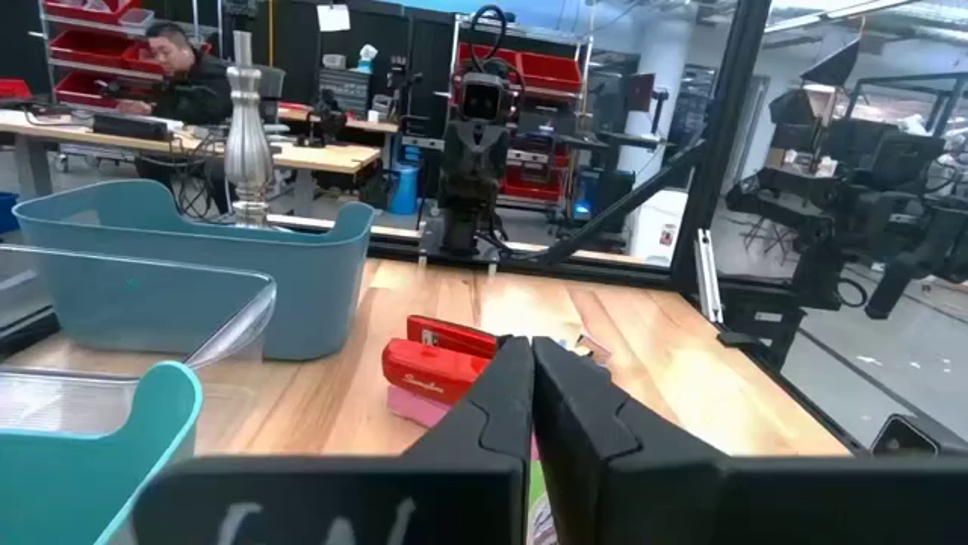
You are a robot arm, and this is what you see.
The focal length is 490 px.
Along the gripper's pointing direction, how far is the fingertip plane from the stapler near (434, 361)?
220 mm
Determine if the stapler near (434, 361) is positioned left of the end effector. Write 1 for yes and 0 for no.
1
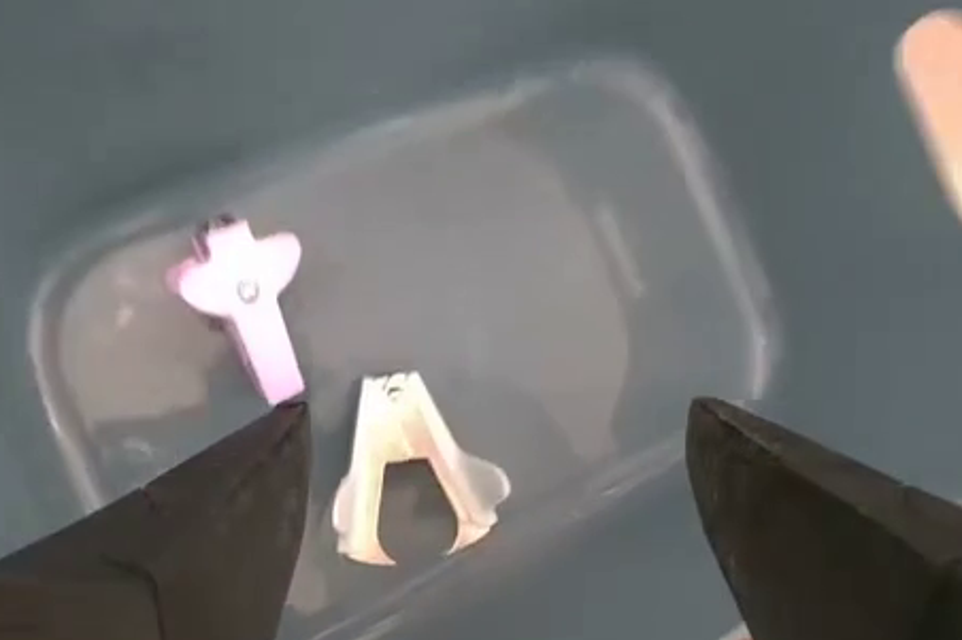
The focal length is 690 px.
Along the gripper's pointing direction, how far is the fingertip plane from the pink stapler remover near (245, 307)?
78 mm
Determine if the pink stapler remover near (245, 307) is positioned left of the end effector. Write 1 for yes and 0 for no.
1
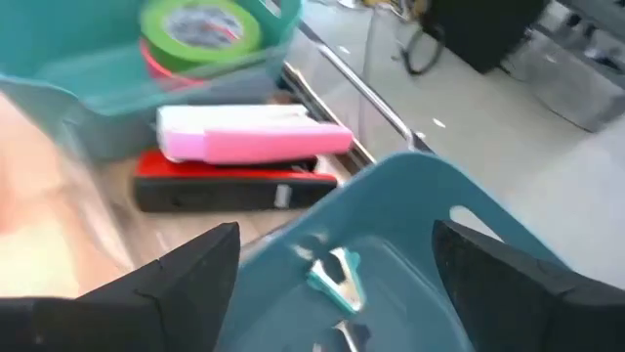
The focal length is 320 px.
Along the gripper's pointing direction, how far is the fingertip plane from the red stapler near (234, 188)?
167 mm
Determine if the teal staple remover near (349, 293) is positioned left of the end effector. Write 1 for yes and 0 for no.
0
